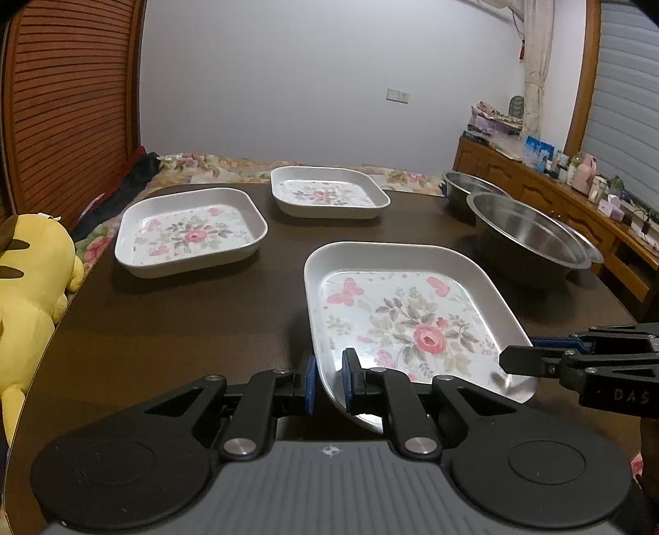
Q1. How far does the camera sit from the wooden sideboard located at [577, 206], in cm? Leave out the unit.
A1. 112.0

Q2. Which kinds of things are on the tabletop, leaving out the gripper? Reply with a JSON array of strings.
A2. ["floral trays", "metal bowls"]

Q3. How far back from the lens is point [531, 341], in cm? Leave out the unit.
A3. 18.8

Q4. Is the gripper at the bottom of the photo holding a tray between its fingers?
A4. No, the gripper at the bottom isn't holding a tray.

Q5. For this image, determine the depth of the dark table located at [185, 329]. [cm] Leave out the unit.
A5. 19.8

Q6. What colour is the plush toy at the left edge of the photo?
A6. The plush toy is yellow.

